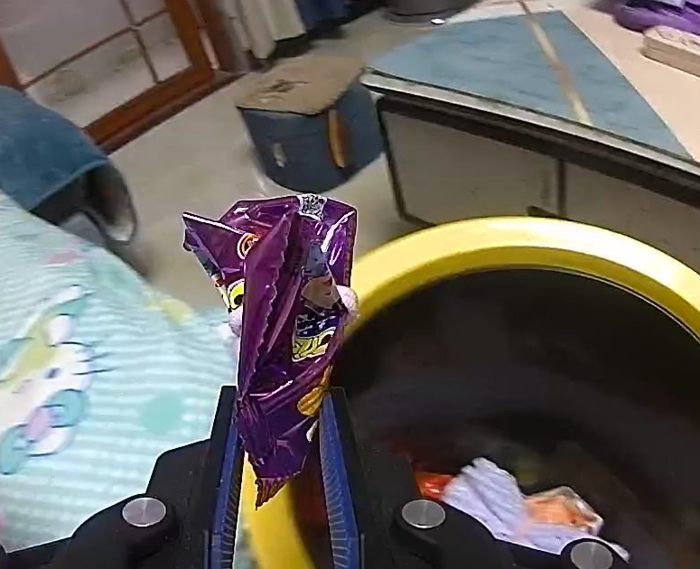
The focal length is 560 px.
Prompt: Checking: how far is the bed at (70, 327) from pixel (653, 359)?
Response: Roughly 325 millimetres

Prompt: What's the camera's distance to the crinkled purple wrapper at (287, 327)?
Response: Roughly 104 millimetres

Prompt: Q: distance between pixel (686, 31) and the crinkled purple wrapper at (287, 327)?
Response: Roughly 809 millimetres

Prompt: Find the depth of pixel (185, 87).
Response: Roughly 2029 millimetres

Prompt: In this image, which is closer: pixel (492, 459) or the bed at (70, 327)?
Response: The bed at (70, 327)

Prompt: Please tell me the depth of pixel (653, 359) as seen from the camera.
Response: Roughly 294 millimetres

